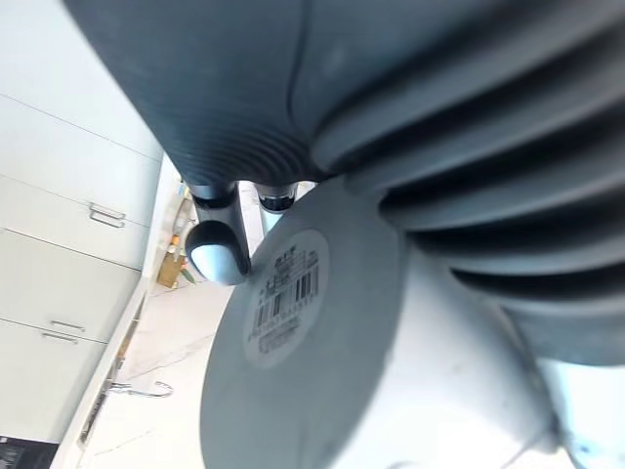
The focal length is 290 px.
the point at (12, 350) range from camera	40.8 in.
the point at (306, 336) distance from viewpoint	2.8 in.
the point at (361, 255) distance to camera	2.7 in.
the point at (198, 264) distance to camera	4.2 in.
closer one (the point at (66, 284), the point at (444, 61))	The point at (444, 61).
